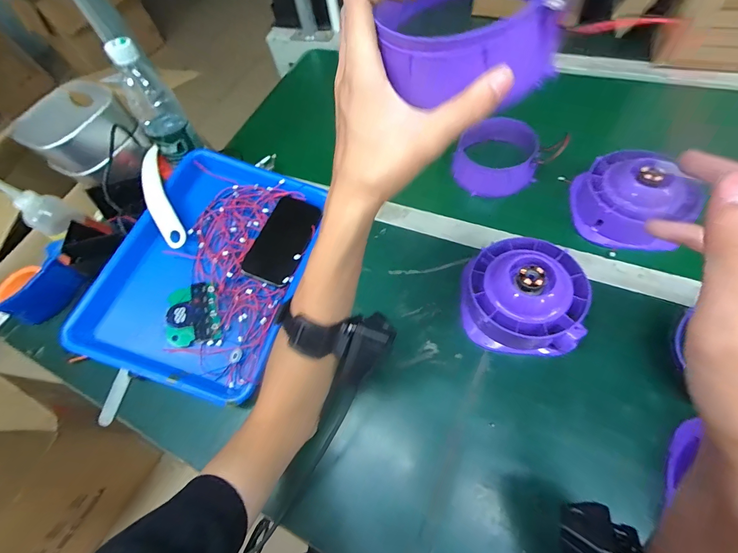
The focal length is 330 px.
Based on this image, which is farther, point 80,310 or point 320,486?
point 80,310

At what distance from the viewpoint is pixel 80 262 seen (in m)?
0.499

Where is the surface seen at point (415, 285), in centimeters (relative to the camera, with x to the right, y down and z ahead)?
(6.5, 1.2, 45.8)

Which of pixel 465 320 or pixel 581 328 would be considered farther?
pixel 465 320

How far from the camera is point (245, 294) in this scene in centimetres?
45.7

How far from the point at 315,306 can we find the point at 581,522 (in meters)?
0.243

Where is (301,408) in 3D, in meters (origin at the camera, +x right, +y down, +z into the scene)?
(-0.065, 0.127, 0.320)

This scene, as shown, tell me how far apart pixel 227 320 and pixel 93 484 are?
0.656m

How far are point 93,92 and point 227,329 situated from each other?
0.500m

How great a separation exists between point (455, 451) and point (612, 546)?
159mm

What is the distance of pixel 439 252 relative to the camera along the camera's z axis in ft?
1.616

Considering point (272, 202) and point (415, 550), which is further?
point (272, 202)

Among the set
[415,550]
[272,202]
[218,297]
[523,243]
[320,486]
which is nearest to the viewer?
[415,550]

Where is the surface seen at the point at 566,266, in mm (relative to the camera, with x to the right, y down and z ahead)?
(230, -12, 386)

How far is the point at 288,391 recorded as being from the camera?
0.315 metres

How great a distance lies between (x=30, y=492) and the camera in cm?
67.7

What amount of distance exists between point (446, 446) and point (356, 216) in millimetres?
277

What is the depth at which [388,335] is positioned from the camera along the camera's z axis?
0.286m

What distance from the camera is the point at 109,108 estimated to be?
50.5cm

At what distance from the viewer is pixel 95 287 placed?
0.432 meters

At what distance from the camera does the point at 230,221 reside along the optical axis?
50.2 cm

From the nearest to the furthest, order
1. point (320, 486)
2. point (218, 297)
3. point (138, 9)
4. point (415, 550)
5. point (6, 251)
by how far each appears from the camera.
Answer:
point (415, 550)
point (320, 486)
point (218, 297)
point (6, 251)
point (138, 9)

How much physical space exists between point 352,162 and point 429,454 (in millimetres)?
314
